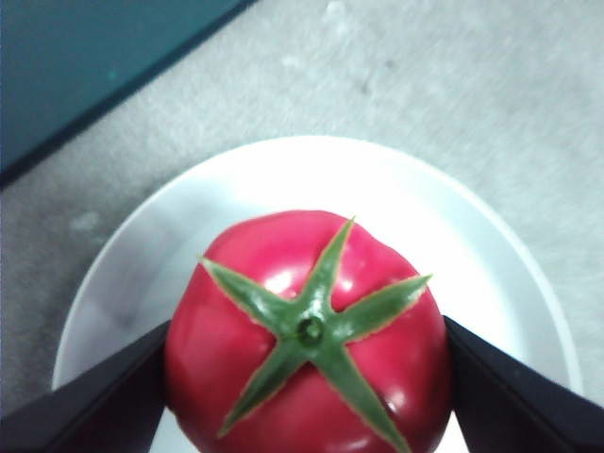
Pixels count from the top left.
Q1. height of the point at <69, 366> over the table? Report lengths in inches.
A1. About 0.7 inches

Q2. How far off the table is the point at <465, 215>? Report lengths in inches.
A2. About 0.6 inches

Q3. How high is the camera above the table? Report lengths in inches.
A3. About 7.0 inches

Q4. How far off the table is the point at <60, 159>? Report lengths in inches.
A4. About 0.0 inches

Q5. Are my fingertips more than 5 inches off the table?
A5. No

